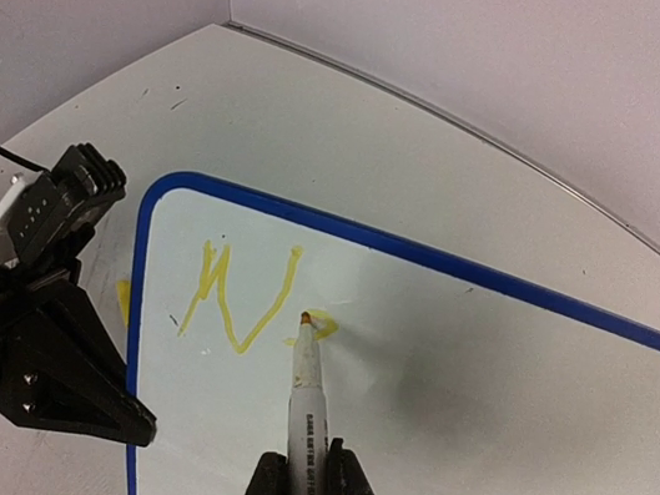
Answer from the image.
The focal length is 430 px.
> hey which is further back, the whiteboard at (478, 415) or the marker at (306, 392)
The whiteboard
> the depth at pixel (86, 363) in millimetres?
164 millimeters
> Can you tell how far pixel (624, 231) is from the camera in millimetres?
408 millimeters
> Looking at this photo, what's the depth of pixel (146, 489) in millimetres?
194 millimeters
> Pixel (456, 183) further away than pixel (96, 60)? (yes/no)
No
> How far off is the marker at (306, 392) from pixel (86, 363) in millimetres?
119 millimeters
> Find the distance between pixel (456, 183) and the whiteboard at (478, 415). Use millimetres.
327 millimeters
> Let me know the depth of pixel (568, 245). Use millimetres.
391 millimeters
